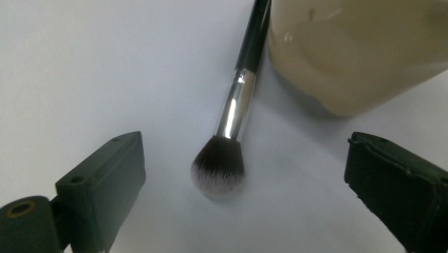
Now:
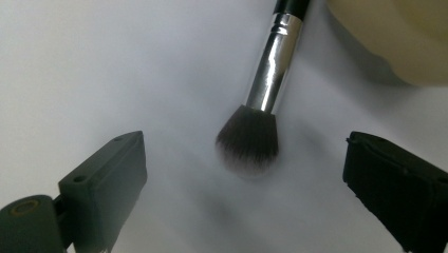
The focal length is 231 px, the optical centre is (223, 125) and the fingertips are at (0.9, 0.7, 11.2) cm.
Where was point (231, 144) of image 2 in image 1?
[204, 164]
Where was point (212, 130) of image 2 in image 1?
[190, 160]
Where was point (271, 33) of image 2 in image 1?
[233, 82]
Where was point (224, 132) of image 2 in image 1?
[198, 156]
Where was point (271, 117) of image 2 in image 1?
[236, 144]
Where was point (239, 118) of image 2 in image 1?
[211, 144]
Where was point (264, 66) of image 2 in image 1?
[229, 106]
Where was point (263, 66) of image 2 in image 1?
[228, 105]
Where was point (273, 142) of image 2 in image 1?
[238, 163]
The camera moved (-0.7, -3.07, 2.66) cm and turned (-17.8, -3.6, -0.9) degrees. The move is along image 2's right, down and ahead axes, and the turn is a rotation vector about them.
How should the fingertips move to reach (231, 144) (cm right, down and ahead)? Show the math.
Match in image 1: (204, 164)
Lens distortion: small
With the camera's turn undone = (204, 164) rotated by (17.8, 3.6, 0.9) degrees = (219, 91)
Parallax in y = 91 − 144 = -53 px
Pixels from centre = 91 − 125 = -34 px
Depth = (focal length × move down − pixels from centre × move ahead) ÷ parallax = (231 × (-3.07) − (-34) × 2.66) ÷ (-53) = (-709.17 − (-90.44)) ÷ (-53) = -618.73 ÷ (-53) = 11.7 cm
Right of the camera = (x − centre x) × depth ÷ focal length = (231 − 223) × 11.7 ÷ 231 = 0.4 cm
Down from the camera = (y − centre y) × depth ÷ focal length = (144 − 125) × 11.7 ÷ 231 = 1.0 cm
From the fingertips = (right, down, depth) − fingertips = (0.4, 1.0, 11.7) − (0.9, 0.7, 11.2) = (-0.5, 0.3, 0.5) cm
Between the fingers? yes
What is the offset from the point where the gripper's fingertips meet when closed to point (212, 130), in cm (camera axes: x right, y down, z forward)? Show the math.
Match in image 1: (190, 160)
Lens distortion: small
With the camera's turn undone = (190, 160) rotated by (17.8, 3.6, 0.9) degrees = (205, 87)
Parallax in y = 87 − 130 = -43 px
Pixels from centre = 87 − 125 = -38 px
Depth = (focal length × move down − pixels from centre × move ahead) ÷ parallax = (231 × (-3.07) − (-38) × 2.66) ÷ (-43) = (-709.17 − (-101.08)) ÷ (-43) = -608.09 ÷ (-43) = 14.1 cm
Right of the camera = (x − centre x) × depth ÷ focal length = (212 − 223) × 14.1 ÷ 231 = -0.7 cm
Down from the camera = (y − centre y) × depth ÷ focal length = (130 − 125) × 14.1 ÷ 231 = 0.3 cm
From the fingertips = (right, down, depth) − fingertips = (-0.7, 0.3, 14.1) − (0.9, 0.7, 11.2) = (-1.6, -0.4, 2.9) cm
Between the fingers? no
